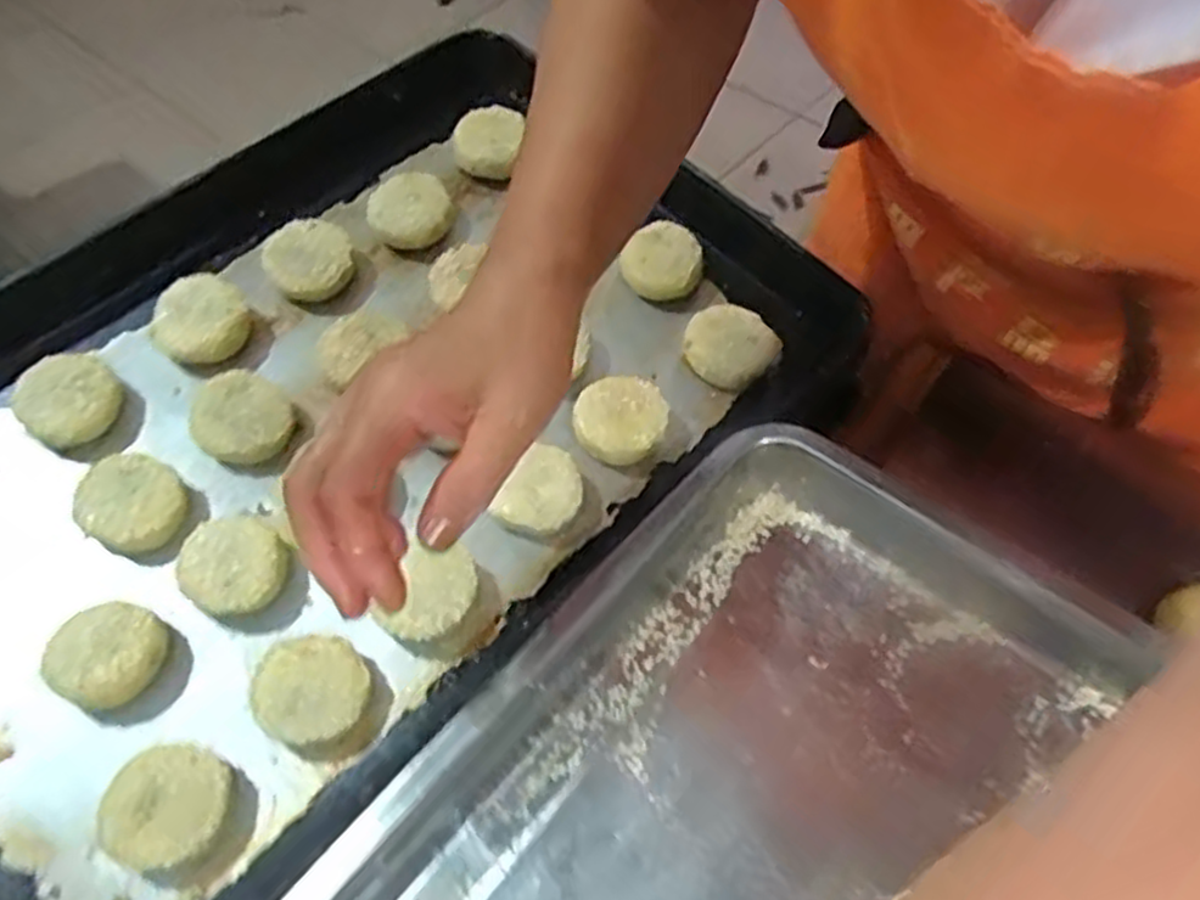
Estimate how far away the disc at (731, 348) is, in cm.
59.5
